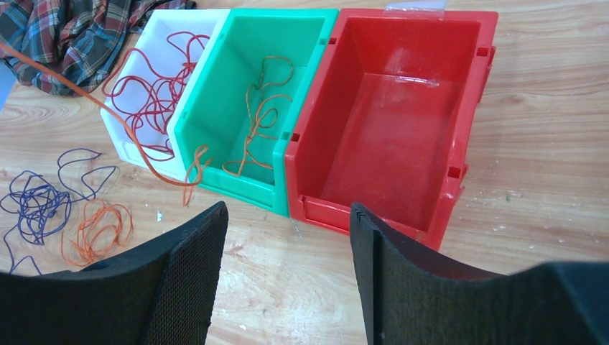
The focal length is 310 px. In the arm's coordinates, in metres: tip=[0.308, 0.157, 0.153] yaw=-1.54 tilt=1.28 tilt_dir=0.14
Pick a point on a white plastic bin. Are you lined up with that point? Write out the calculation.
White plastic bin: pixel (202, 21)
Going straight down, the gripper lands at: (352, 250)
Error right in the picture ~ -0.132 m
Error up in the picture ~ 0.238 m
Picture right, in the arm's axes = (cos(yaw), sin(yaw)) = (cos(-1.54), sin(-1.54)) = (0.031, -1.000)
Picture up, in the arm's axes = (-sin(yaw), cos(yaw)) = (1.000, 0.031)
Move = error right * picture right + error up * picture up = -0.132 * (0.031, -1.000) + 0.238 * (1.000, 0.031) = (0.234, 0.139) m
Target = tip + move = (0.308, 0.157) + (0.234, 0.139) = (0.542, 0.296) m
Distance to move = sqrt(0.234**2 + 0.139**2) = 0.272 m
Lined up (within 0.02 m)? 0.272 >= 0.02, so no
